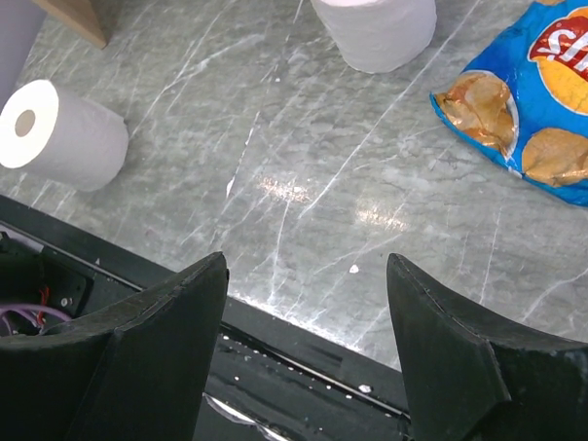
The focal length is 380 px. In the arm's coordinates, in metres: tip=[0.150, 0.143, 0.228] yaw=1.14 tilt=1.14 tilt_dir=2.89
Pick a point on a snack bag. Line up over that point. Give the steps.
Snack bag: at (537, 101)
Spot straight below the gripper: (403, 288)
Error right in the image ≈ 0.125 m
Error up in the image ≈ 0.152 m
Image right, in the arm's axes = (cos(yaw), sin(yaw)) = (cos(1.14), sin(1.14)) = (0.418, 0.909)
Image up, in the arm's axes = (-sin(yaw), cos(yaw)) = (-0.909, 0.418)
Move = error right × image right + error up × image up = 0.125 × (0.418, 0.909) + 0.152 × (-0.909, 0.418) = (-0.086, 0.177) m
Target = tip + move = (0.150, 0.143) + (-0.086, 0.177) = (0.064, 0.320) m
Distance to move = √((-0.086)² + 0.177²) = 0.197 m
Lined up already (within 0.02 m)? 0.197 ≥ 0.02, so no
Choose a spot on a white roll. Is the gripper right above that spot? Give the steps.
White roll: at (61, 137)
Spot straight below the gripper: (403, 288)
Error right in the image ≈ -0.366 m
Error up in the image ≈ 0.171 m
Image right, in the arm's axes = (cos(yaw), sin(yaw)) = (cos(1.14), sin(1.14)) = (0.418, 0.909)
Image up, in the arm's axes = (-sin(yaw), cos(yaw)) = (-0.909, 0.418)
Move = error right × image right + error up × image up = -0.366 × (0.418, 0.909) + 0.171 × (-0.909, 0.418) = (-0.308, -0.261) m
Target = tip + move = (0.150, 0.143) + (-0.308, -0.261) = (-0.158, -0.118) m
Distance to move = √((-0.308)² + (-0.261)²) = 0.404 m
Lined up (within 0.02 m)? 0.404 ≥ 0.02, so no
